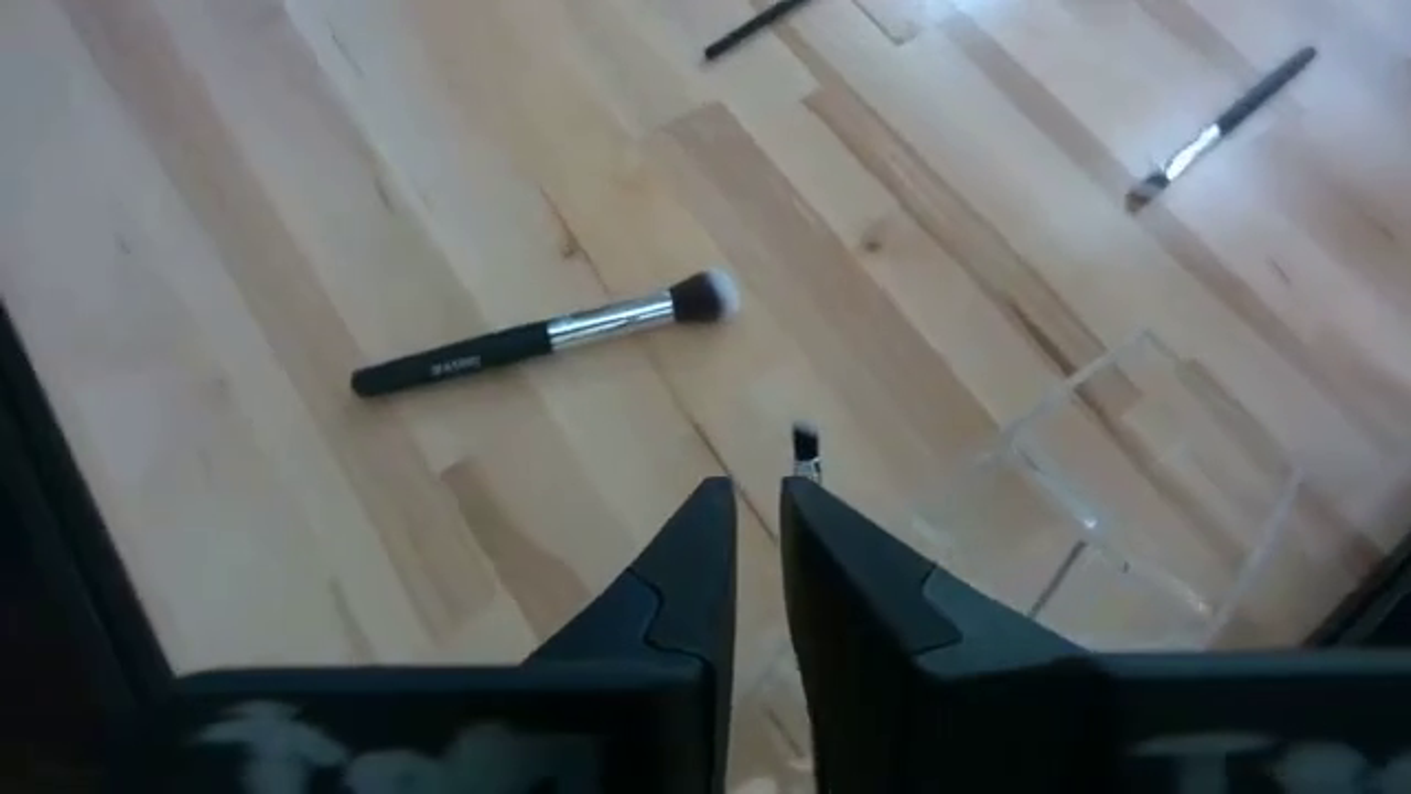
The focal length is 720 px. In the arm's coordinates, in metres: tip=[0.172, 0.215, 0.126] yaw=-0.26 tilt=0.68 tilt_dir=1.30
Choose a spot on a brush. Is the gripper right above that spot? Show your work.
Brush: at (702, 298)
Where the gripper would land: (728, 580)
Error right in the picture ≈ -0.010 m
Error up in the picture ≈ 0.100 m
Picture right, in the arm's axes = (cos(yaw), sin(yaw)) = (cos(-0.26), sin(-0.26)) = (0.966, -0.257)
Picture up, in the arm's axes = (-sin(yaw), cos(yaw)) = (0.257, 0.966)
Move = error right × picture right + error up × picture up = -0.010 × (0.966, -0.257) + 0.100 × (0.257, 0.966) = (0.016, 0.099) m
Goal = tip + move = (0.172, 0.215) + (0.016, 0.099) = (0.188, 0.314) m
Distance to move = √(0.016² + 0.099²) = 0.100 m
Lined up (within 0.02 m)? 0.100 ≥ 0.02, so no
